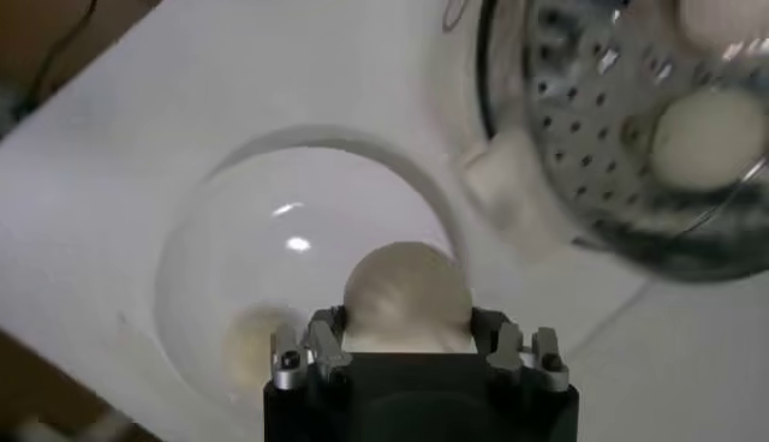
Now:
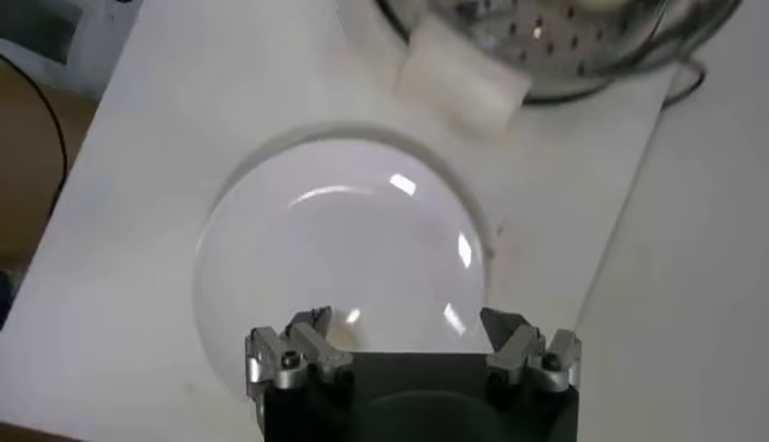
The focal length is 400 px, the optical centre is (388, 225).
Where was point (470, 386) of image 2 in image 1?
on the gripper
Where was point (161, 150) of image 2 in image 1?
[214, 88]
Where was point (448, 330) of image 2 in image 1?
hidden
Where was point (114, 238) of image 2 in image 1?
[136, 168]
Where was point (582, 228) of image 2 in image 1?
[622, 302]
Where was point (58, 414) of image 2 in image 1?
[25, 336]
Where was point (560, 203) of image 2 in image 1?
[609, 270]
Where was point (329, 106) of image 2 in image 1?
[408, 95]
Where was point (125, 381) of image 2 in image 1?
[105, 322]
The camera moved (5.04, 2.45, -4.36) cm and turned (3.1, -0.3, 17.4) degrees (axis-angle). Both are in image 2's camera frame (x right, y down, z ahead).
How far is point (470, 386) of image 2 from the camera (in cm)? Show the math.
In image 1: it moves with the camera, so can't triangulate
Depth by eye ≈ 14.8 cm
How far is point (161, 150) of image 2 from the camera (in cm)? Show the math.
In image 1: (214, 88)
Lens distortion: small
Without the rotation = (214, 88) rotated by (-3.1, 0.3, -17.4) degrees = (189, 168)
Disparity in x = 189 - 161 = 28 px
Pixels from centre = 189 - 388 = -199 px
Depth = (focal length · move right - pixels from centre · move ahead) / disparity = (400 · 5.04 - (-199) · (-4.36)) / 28 = (2016 - 867.64) / 28 = 1148.36 / 28 = 41.0 cm
